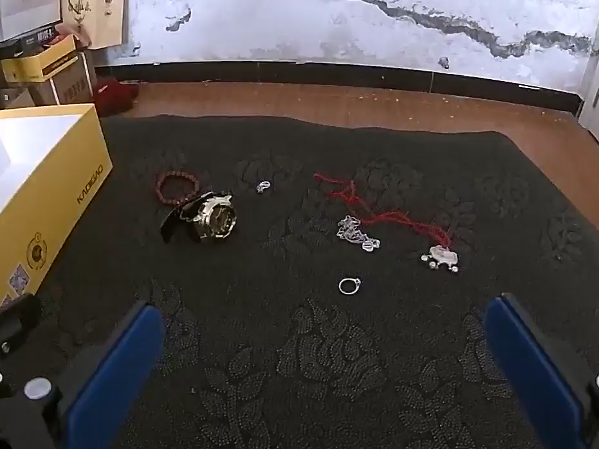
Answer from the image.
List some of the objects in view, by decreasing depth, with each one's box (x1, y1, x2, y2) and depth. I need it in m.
cardboard box: [29, 52, 93, 105]; 1.388 m
yellow box: [0, 35, 77, 84]; 1.148 m
red cord necklace: [314, 173, 452, 250]; 0.494 m
silver chain necklace: [336, 215, 380, 252]; 0.445 m

